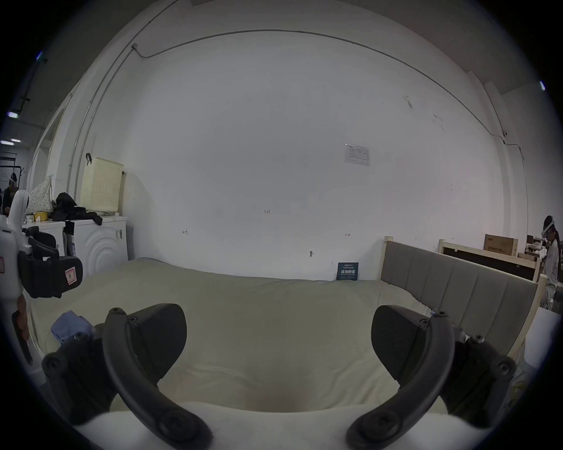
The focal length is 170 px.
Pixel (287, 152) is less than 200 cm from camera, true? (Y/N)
Y

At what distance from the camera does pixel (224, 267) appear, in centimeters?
Approx. 117.0 cm

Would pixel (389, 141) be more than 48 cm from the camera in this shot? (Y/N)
Y

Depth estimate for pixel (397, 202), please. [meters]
Approx. 1.171 m

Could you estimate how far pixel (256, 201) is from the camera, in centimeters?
Approx. 115.4 cm

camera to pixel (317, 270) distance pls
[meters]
Approx. 1.186 m

